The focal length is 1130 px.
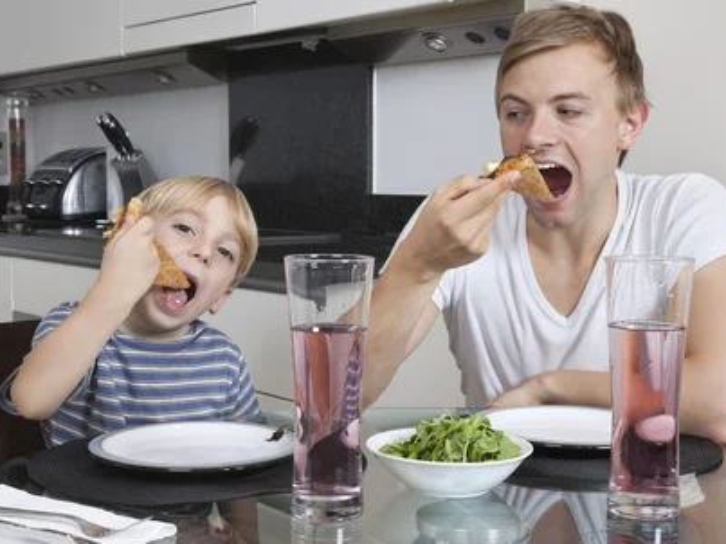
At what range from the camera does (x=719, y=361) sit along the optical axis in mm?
1397

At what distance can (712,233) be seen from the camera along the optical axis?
1583 mm

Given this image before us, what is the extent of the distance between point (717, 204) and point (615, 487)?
80 centimetres

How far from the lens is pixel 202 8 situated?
9.18ft

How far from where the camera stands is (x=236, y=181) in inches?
133

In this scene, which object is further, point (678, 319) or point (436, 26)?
point (436, 26)

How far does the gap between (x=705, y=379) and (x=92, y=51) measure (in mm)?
2368

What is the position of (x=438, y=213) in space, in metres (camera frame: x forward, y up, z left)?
(1.39, 0.07, -0.09)

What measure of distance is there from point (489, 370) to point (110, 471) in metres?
0.79

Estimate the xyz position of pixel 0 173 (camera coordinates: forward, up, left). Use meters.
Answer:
(4.46, 0.39, 1.43)

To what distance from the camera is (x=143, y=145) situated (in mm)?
3822

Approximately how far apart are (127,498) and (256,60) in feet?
7.82

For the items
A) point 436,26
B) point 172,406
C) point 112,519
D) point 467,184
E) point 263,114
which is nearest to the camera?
point 112,519

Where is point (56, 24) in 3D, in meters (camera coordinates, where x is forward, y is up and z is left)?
(3.42, 0.75, 0.92)

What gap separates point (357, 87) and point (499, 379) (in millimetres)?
1350

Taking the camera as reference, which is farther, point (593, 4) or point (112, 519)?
point (593, 4)

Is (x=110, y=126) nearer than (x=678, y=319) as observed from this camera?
No

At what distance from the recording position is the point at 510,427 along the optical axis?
49.4 inches

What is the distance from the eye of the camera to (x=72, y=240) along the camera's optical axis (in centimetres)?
295

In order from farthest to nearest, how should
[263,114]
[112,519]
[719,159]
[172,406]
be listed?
[263,114]
[719,159]
[172,406]
[112,519]

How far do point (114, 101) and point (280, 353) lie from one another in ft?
6.14

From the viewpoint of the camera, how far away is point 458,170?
105 inches

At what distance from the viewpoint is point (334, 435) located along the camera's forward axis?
3.00 ft
